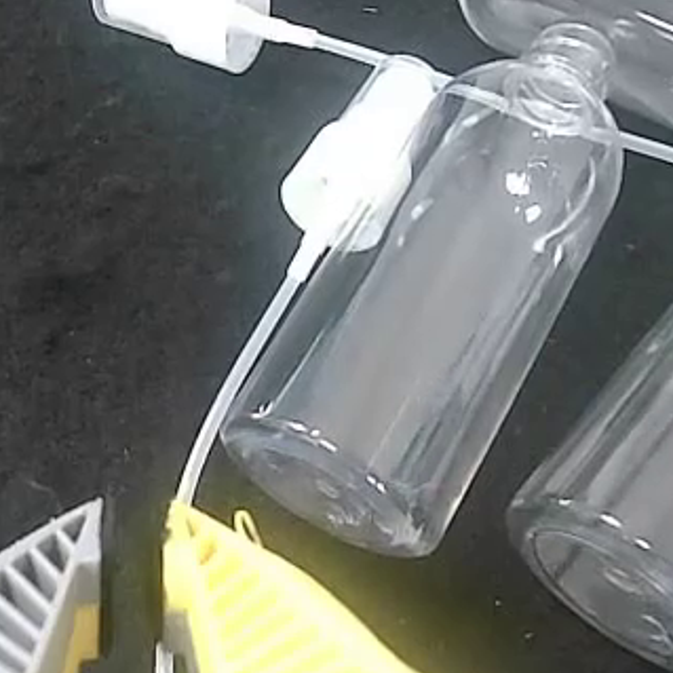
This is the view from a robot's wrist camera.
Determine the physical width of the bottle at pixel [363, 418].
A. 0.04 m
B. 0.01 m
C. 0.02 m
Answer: A
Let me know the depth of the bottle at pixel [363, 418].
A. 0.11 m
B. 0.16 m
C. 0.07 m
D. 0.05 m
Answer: B
